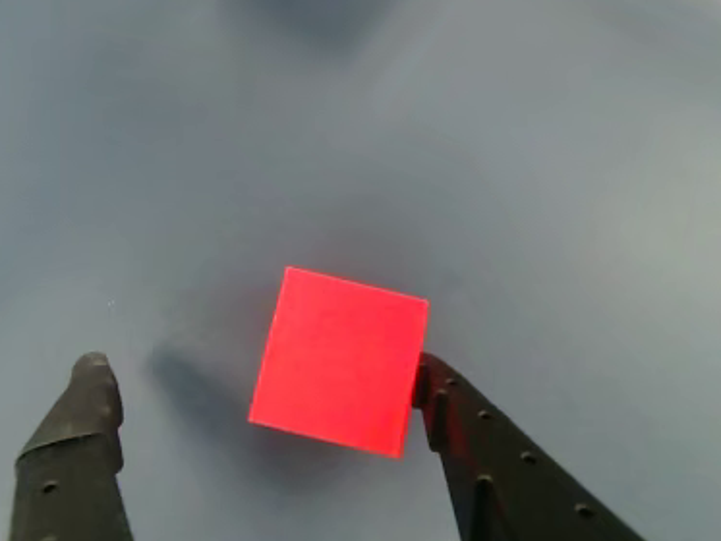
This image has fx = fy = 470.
**Tell me if the spot at pixel x=625, y=143 is beyond 10 centimeters from the camera.**
Yes.

**Compute the depth of the spot at pixel x=490, y=281 in camera coordinates.**
Approximately 15.7 centimeters.

**Which is at less depth: the spot at pixel x=582, y=190 or the spot at pixel x=153, y=455?**
The spot at pixel x=153, y=455.

**Checking: how far is the spot at pixel x=157, y=219 from my camera right now?**
Approximately 14.5 centimeters.

